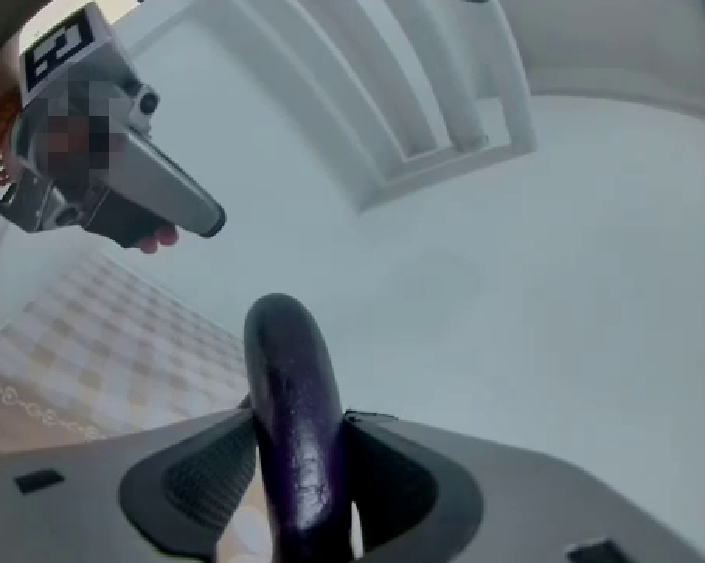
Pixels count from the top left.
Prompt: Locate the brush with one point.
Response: Not in frame

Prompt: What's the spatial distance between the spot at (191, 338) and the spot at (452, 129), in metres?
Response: 1.141

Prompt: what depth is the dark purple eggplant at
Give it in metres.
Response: 0.085

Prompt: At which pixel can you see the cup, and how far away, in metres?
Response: No cup in this image

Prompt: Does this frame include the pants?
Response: Nope

